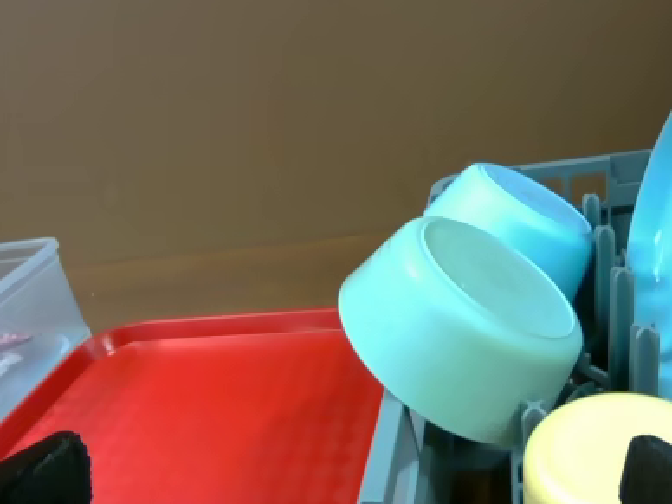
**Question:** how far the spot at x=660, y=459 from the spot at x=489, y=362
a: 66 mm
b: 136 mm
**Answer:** b

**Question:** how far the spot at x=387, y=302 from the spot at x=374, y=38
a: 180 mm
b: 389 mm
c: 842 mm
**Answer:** b

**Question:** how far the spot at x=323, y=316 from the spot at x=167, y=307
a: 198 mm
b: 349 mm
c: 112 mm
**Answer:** a

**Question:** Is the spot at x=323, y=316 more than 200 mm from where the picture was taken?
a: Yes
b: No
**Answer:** a

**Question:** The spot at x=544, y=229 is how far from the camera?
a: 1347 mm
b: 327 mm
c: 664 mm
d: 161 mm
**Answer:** b

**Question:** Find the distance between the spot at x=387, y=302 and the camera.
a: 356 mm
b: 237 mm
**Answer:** b

